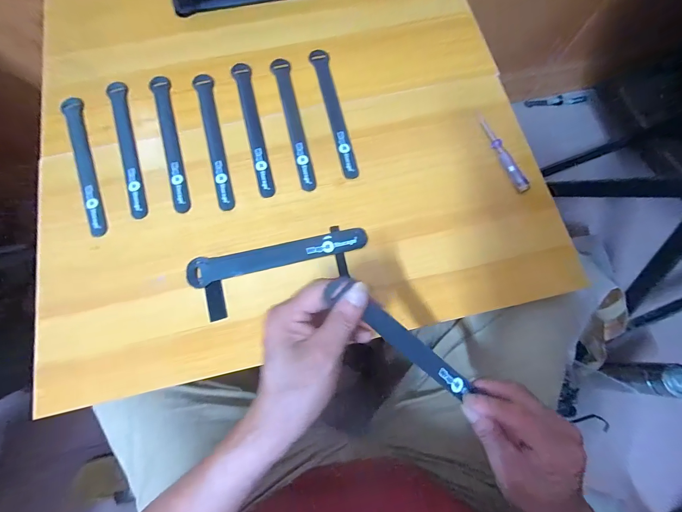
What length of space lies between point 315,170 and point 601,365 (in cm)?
81.9

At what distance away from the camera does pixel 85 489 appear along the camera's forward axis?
2.646ft

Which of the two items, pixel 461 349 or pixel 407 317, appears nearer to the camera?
pixel 407 317

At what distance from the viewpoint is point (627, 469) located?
779mm

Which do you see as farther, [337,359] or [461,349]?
[461,349]

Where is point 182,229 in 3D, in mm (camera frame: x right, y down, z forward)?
(-183, -30, 374)

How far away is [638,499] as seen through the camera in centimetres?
76.5

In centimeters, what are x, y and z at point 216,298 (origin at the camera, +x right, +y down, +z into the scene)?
(-13.6, 4.6, 35.6)

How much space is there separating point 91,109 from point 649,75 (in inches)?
40.98

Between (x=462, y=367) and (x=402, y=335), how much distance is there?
0.186 m

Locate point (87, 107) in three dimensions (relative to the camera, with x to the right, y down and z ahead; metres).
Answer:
(-0.328, -0.192, 0.417)

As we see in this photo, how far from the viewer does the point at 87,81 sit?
0.424 m

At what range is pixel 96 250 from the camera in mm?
364

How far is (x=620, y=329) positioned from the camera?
67.3 centimetres

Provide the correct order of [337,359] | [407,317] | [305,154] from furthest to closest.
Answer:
[305,154]
[407,317]
[337,359]

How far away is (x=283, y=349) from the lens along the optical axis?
240mm

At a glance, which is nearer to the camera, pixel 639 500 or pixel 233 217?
pixel 233 217

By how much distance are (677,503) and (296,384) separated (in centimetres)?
107.7

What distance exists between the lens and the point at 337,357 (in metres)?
0.242

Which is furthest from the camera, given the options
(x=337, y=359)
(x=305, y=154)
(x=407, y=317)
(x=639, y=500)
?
(x=639, y=500)

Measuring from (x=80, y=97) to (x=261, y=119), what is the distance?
23.9 centimetres

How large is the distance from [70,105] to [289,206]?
0.318 m

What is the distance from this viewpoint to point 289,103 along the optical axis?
424 millimetres
